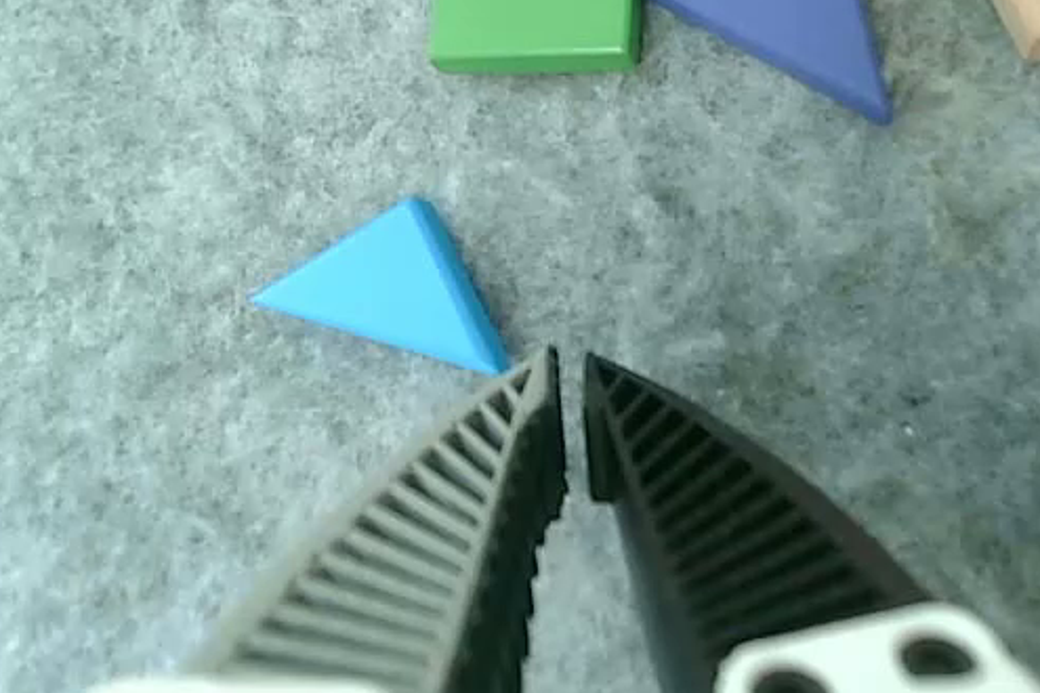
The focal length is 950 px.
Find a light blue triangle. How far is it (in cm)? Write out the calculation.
Position in the image: (387, 286)
Endpoints: (378, 341), (420, 198)
Span in the image = sqrt((420 - 378)**2 + (341 - 198)**2) = 149 px
True span ~ 2.6 cm
Distance = focal length * true span / span in the image = 950 * 2.6 / 149 = 16.6 cm
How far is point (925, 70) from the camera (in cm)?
16.2
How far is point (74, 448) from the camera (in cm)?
18.2
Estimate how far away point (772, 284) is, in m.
0.160
